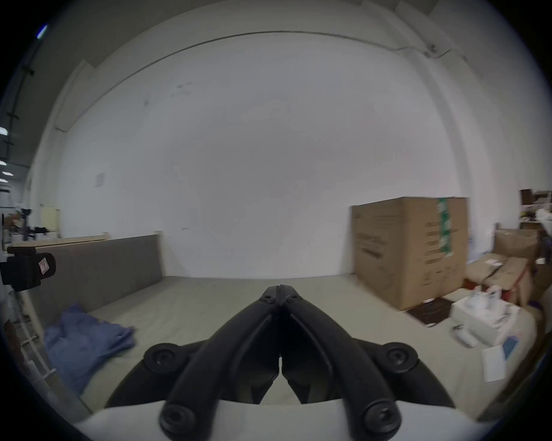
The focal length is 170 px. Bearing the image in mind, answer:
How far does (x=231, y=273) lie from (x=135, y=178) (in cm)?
133.4

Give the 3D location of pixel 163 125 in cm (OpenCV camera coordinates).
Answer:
(-109.6, -91.1, 123.0)

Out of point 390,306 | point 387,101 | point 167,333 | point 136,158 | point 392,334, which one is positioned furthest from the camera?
point 136,158

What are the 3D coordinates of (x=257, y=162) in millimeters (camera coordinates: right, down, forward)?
(-137, -421, 1181)

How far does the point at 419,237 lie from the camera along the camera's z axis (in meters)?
0.519

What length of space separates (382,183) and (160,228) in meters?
1.863

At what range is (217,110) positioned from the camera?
1.193 meters

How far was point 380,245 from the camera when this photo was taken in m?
0.792

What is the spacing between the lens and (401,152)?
1088mm

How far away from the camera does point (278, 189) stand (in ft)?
3.855

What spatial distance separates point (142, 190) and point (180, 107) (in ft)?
2.841

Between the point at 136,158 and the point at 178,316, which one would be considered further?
the point at 136,158

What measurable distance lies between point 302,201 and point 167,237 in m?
1.142

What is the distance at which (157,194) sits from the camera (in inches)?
49.02

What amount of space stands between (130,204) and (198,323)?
4.756 feet

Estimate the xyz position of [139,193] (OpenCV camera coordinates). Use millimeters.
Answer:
(-1309, -255, 1263)

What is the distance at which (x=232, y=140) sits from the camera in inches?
46.81

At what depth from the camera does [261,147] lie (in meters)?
1.177

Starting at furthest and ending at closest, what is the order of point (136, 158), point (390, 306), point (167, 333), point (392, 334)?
point (136, 158) → point (390, 306) → point (167, 333) → point (392, 334)

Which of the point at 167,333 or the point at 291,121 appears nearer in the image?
the point at 167,333

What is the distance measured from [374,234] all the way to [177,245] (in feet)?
4.683

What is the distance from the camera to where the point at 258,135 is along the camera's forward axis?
1.176 meters

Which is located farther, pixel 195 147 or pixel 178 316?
pixel 195 147
